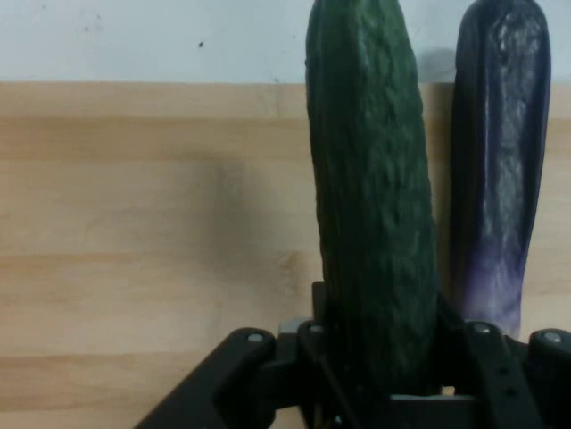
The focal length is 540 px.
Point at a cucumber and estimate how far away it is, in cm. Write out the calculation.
Location: (376, 222)
Endpoints: (317, 201), (430, 191)
Size in pixels = √((430 − 317)² + (201 − 191)²) = 113 px
Real size ≈ 2.9 cm
Distance from the camera = focal length × real size ÷ size in pixels = 540 × 2.9 ÷ 113 = 13.9 cm
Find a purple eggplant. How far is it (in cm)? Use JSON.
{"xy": [500, 111], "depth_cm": 25.7}
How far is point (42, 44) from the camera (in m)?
0.306
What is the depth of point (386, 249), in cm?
12.9
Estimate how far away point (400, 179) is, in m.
0.127
